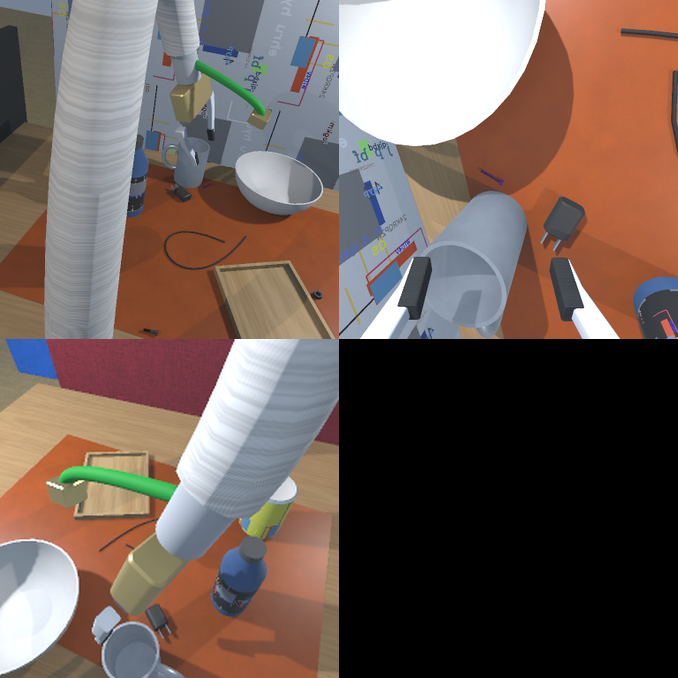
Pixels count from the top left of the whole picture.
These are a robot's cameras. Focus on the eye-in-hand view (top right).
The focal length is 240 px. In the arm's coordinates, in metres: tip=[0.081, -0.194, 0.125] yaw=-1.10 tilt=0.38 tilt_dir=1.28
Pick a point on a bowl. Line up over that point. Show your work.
Bowl: at (418, 45)
Where the gripper would land: (520, 196)
Gap right in the image ≈ -0.101 m
Gap up in the image ≈ 0.142 m
Image right, in the arm's axes = (cos(yaw), sin(yaw)) = (cos(-1.10), sin(-1.10)) = (0.454, -0.891)
Image up, in the arm's axes = (-sin(yaw), cos(yaw)) = (0.891, 0.454)
Move = gap right * image right + gap up * image up = -0.101 * (0.454, -0.891) + 0.142 * (0.891, 0.454) = (0.081, 0.154) m
Goal = tip + move = (0.081, -0.194) + (0.081, 0.154) = (0.162, -0.040) m
Distance to move = sqrt(0.081^2 + 0.154^2) = 0.174 m
Lined up before the move (within 0.02 m)? 0.174 >= 0.02, so no
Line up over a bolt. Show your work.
Bolt: at (493, 178)
Where the gripper would land: (520, 196)
Gap right in the image ≈ -0.027 m
Gap up in the image ≈ 0.018 m
Image right, in the arm's axes = (cos(yaw), sin(yaw)) = (cos(-1.10), sin(-1.10)) = (0.454, -0.891)
Image up, in the arm's axes = (-sin(yaw), cos(yaw)) = (0.891, 0.454)
Move = gap right * image right + gap up * image up = -0.027 * (0.454, -0.891) + 0.018 * (0.891, 0.454) = (0.004, 0.032) m
Goal = tip + move = (0.081, -0.194) + (0.004, 0.032) = (0.085, -0.162) m
Distance to move = sqrt(0.004^2 + 0.032^2) = 0.032 m
Lined up before the move (within 0.02 m)? 0.032 >= 0.02, so no
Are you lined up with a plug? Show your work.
Plug: at (562, 220)
Where the gripper would land: (520, 196)
Gap right in the image ≈ 0.041 m
Gap up in the image ≈ -0.011 m
Image right, in the arm's axes = (cos(yaw), sin(yaw)) = (cos(-1.10), sin(-1.10)) = (0.454, -0.891)
Image up, in the arm's axes = (-sin(yaw), cos(yaw)) = (0.891, 0.454)
Move = gap right * image right + gap up * image up = 0.041 * (0.454, -0.891) + (-0.011) * (0.891, 0.454) = (0.009, -0.042) m
Goal = tip + move = (0.081, -0.194) + (0.009, -0.042) = (0.090, -0.236) m
Distance to move = sqrt(0.009^2 + (-0.042)^2) = 0.043 m
Lined up (within 0.02 m)? 0.043 >= 0.02, so no
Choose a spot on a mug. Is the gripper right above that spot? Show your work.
Mug: at (467, 273)
Where the gripper would land: (520, 196)
Gap right in the image ≈ -0.036 m
Gap up in the image ≈ -0.058 m
Image right, in the arm's axes = (cos(yaw), sin(yaw)) = (cos(-1.10), sin(-1.10)) = (0.454, -0.891)
Image up, in the arm's axes = (-sin(yaw), cos(yaw)) = (0.891, 0.454)
Move = gap right * image right + gap up * image up = -0.036 * (0.454, -0.891) + (-0.058) * (0.891, 0.454) = (-0.068, 0.006) m
Goal = tip + move = (0.081, -0.194) + (-0.068, 0.006) = (0.013, -0.188) m
Distance to move = sqrt((-0.068)^2 + 0.006^2) = 0.068 m
Lined up (within 0.02 m)? 0.068 >= 0.02, so no
